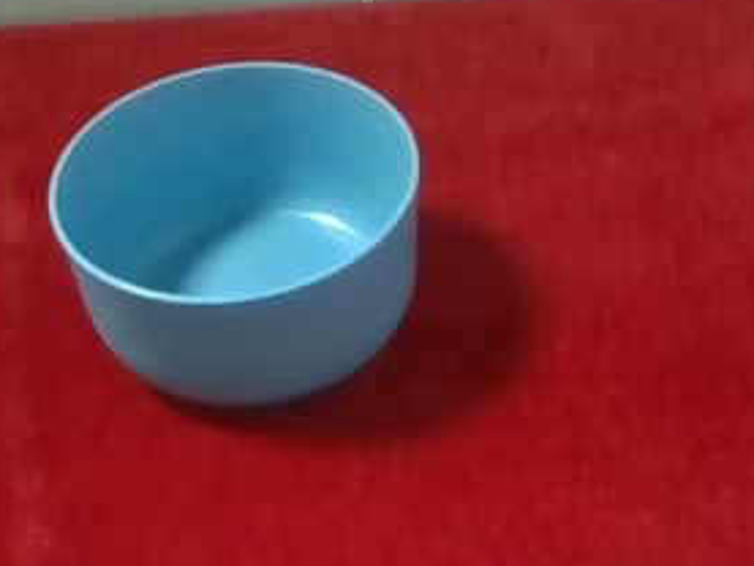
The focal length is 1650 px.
The real width of the blue bowl at <235, 202> is roughly 10.9 centimetres.
In this image, the depth of the blue bowl at <235, 202> is roughly 57.3 centimetres.
